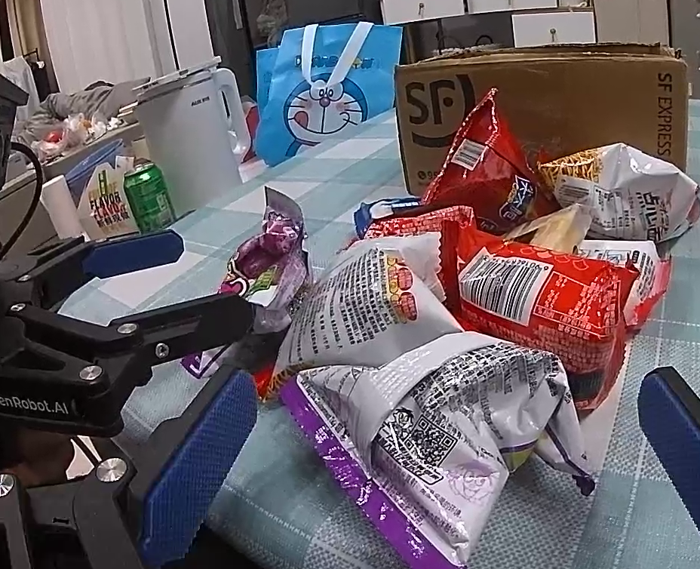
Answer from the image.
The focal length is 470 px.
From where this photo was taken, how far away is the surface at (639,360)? approx. 180 mm
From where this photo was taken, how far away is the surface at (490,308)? approx. 169 mm
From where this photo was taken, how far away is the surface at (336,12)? approx. 2334 mm
